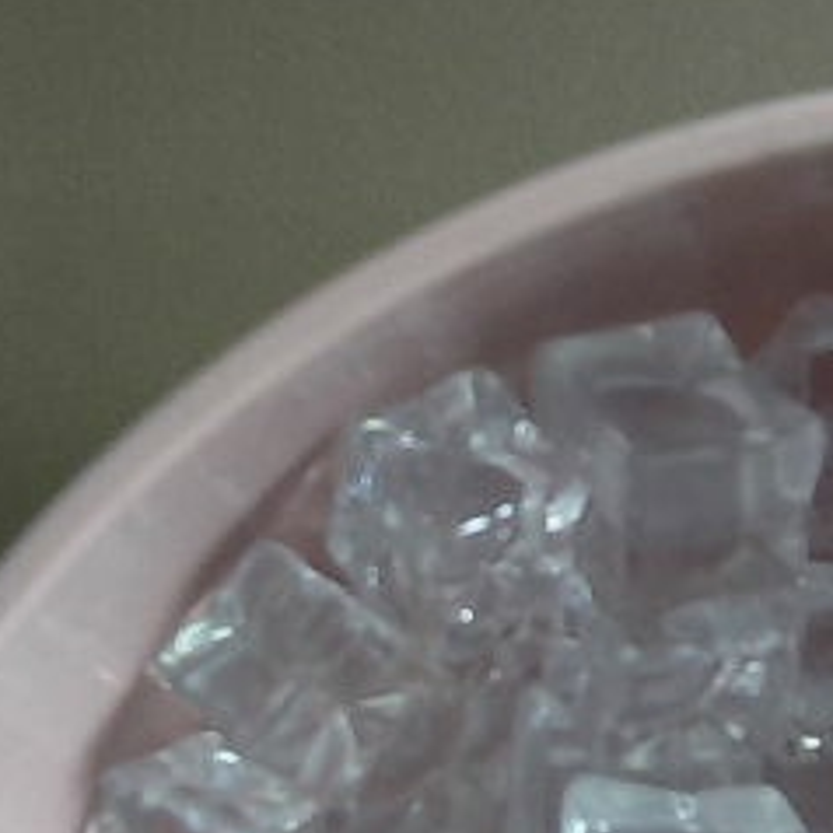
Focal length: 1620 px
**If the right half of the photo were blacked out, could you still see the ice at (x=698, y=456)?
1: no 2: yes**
1

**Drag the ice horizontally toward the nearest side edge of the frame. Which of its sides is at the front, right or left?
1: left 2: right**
2

